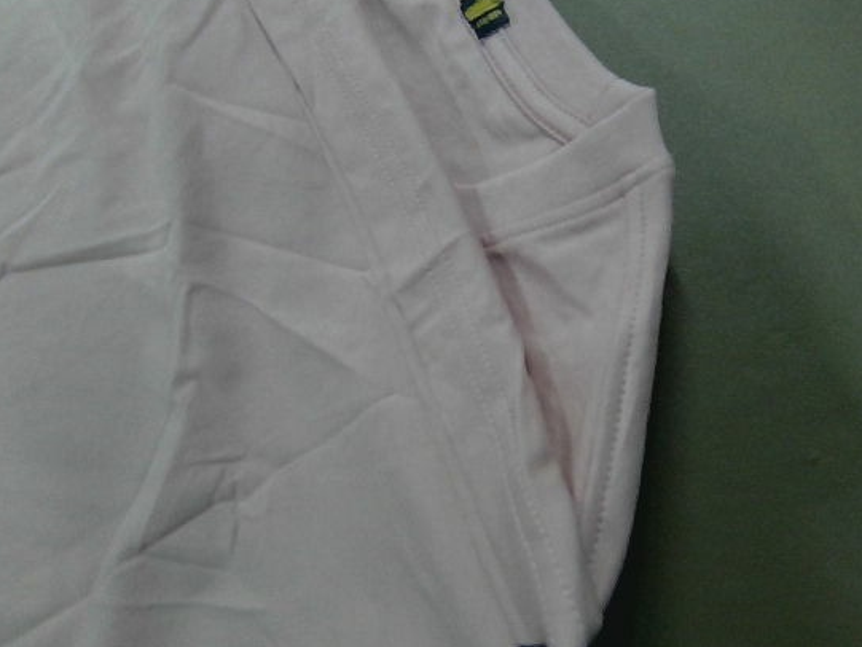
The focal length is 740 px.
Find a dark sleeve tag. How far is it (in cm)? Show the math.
Pixel: (483, 8)
Edge pixels: (468, 20), (502, 0)
Size in pixels = √((502 − 468)² + (20 − 0)²) = 39 px
True size ≈ 1.2 cm
Distance = focal length × true size / size in pixels = 740 × 1.2 / 39 = 22.8 cm
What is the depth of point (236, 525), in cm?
23.2
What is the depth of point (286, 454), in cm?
23.2
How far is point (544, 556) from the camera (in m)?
0.177
